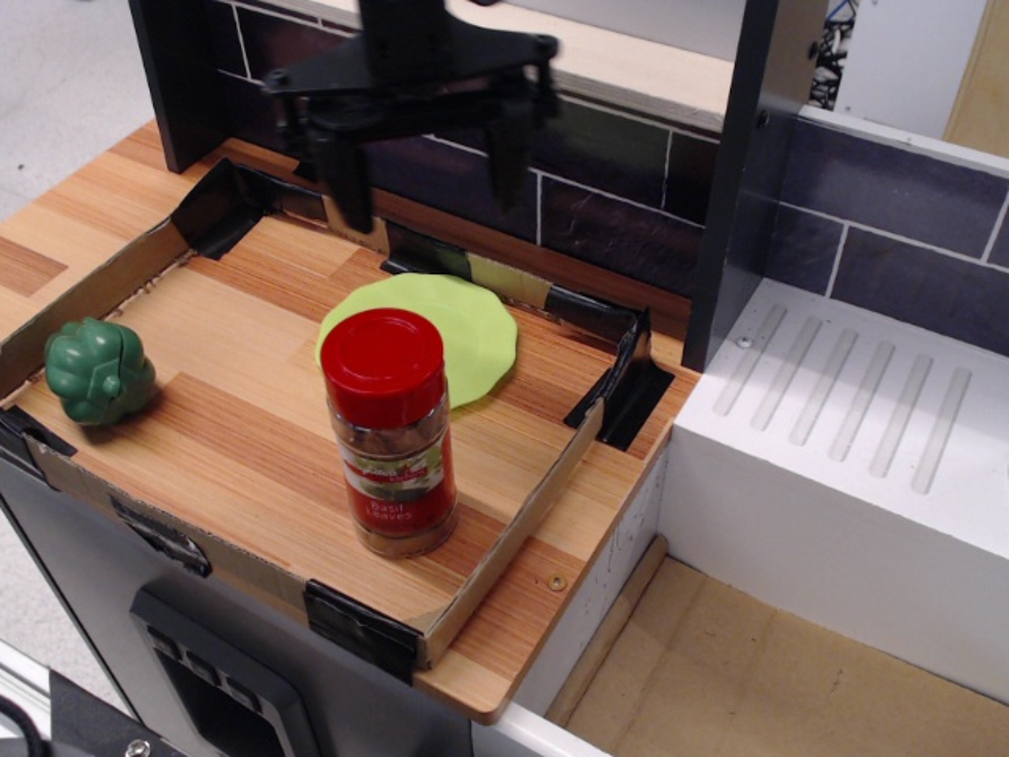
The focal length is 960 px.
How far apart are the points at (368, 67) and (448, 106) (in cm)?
3.2
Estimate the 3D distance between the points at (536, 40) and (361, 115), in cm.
6.8
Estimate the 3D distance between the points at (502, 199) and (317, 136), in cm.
7.5
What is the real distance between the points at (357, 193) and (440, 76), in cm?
5.6
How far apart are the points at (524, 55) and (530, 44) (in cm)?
0.7
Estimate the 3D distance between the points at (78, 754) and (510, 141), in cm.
23.8
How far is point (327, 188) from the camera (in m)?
0.354
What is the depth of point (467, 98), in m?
0.349
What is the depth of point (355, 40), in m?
0.344
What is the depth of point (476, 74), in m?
0.330
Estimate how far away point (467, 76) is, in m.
0.329
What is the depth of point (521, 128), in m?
0.345
